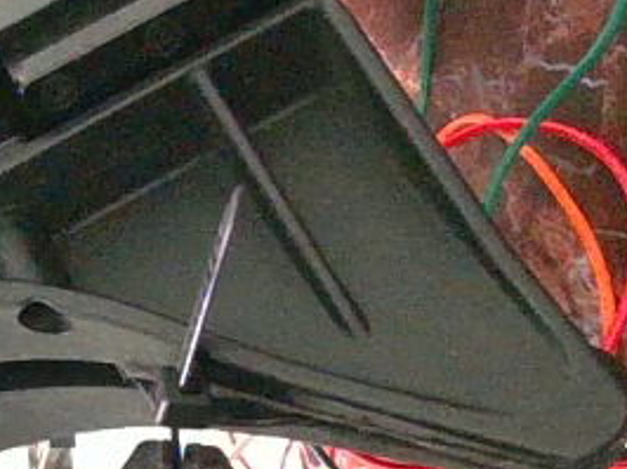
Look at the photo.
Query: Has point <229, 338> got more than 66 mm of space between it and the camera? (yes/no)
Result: Yes
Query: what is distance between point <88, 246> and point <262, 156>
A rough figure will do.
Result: About 31 mm
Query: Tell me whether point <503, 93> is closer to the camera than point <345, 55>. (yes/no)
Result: No
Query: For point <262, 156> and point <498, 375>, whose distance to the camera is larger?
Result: Point <262, 156>
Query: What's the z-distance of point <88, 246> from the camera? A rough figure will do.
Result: About 144 mm
